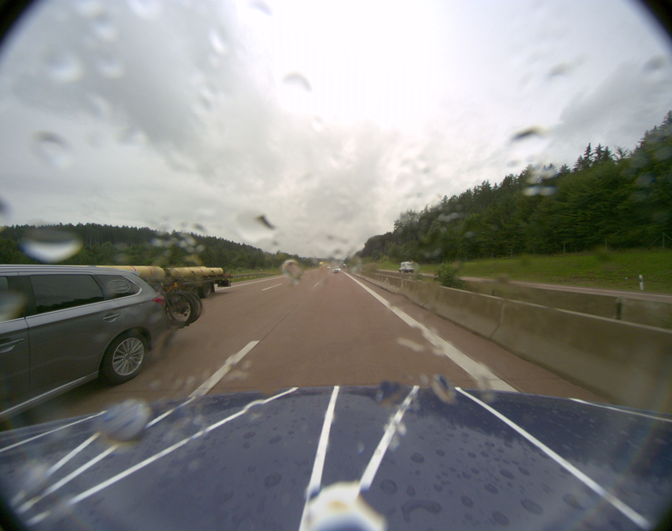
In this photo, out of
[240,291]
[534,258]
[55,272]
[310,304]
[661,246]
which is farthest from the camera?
[534,258]

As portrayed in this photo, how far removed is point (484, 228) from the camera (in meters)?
53.5

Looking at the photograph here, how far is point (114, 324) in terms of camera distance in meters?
3.21

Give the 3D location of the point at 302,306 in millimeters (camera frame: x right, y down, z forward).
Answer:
(-1458, 1604, 9830)

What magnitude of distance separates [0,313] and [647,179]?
44432 millimetres

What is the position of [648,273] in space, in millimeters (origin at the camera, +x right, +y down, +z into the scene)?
(26725, 503, 20276)

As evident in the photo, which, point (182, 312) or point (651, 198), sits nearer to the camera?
point (182, 312)

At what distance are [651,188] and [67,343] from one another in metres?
43.7

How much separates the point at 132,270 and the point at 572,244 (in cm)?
5192

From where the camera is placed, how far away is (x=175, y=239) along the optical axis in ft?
232

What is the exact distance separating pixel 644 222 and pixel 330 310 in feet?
126

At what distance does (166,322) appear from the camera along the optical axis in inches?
162

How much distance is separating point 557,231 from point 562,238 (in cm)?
128

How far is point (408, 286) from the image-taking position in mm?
10094

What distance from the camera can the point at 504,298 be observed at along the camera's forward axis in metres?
7.32

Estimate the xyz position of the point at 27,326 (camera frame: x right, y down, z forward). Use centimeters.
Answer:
(-332, 62, 253)

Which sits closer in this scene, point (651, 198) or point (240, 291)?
point (240, 291)

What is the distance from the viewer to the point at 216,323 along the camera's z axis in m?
7.28

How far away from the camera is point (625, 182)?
1080 inches

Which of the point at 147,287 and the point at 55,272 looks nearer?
the point at 147,287

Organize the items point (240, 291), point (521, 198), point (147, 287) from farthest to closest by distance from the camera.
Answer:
1. point (521, 198)
2. point (240, 291)
3. point (147, 287)

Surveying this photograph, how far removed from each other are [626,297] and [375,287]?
13.0 metres

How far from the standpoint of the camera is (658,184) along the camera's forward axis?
24.5 metres
